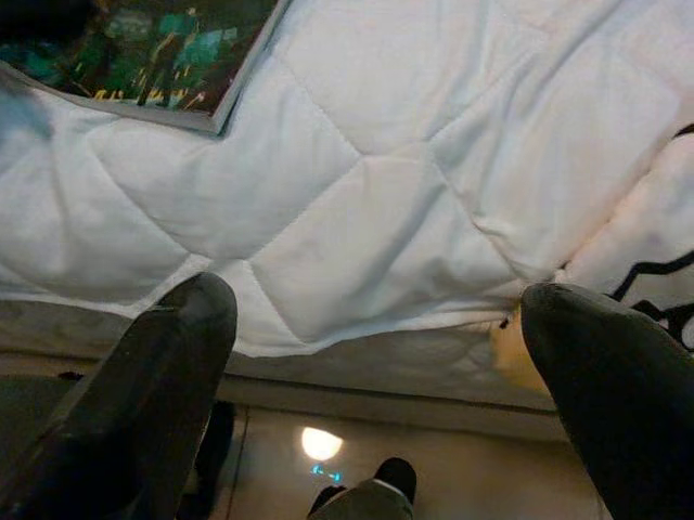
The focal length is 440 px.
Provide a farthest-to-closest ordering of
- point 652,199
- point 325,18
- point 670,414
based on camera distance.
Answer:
point 325,18 > point 652,199 > point 670,414

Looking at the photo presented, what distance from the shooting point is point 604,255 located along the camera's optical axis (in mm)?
208

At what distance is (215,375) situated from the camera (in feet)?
0.282

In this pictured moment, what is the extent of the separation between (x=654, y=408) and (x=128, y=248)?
0.257 meters

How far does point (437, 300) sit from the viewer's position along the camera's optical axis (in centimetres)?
24.9

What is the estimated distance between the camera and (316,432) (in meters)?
0.711

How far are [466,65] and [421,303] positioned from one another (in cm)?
12.9

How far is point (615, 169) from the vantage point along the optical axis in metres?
0.208

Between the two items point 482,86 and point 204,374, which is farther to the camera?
point 482,86

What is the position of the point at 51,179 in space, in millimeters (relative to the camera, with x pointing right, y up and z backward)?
(-167, 45, -252)

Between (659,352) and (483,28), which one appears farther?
(483,28)

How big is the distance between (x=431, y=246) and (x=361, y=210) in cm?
4.0

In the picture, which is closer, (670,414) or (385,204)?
(670,414)

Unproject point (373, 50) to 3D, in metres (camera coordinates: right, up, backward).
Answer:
(0.015, 0.111, -0.236)

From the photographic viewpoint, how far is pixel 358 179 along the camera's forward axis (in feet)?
0.749

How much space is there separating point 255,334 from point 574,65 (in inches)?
8.66

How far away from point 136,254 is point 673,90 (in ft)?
0.946

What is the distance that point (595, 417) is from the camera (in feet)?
0.250

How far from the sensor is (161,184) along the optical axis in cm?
24.2

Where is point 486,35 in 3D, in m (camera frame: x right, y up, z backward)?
(0.074, 0.117, -0.230)

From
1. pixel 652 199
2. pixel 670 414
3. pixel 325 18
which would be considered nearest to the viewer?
pixel 670 414

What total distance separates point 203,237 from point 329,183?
0.253 ft

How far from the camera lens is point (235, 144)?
23.6 centimetres
